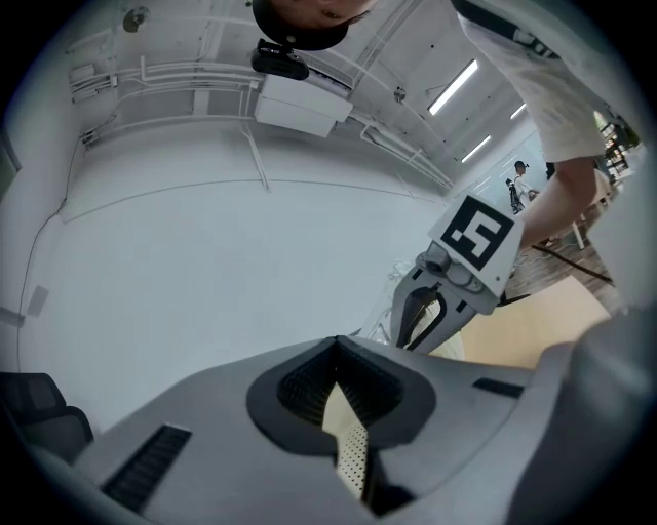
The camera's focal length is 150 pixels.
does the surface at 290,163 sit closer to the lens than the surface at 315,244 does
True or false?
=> false
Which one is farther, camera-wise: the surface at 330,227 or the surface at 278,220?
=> the surface at 330,227
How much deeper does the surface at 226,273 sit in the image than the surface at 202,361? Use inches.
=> 7.6 inches
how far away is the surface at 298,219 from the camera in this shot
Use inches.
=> 37.5 inches
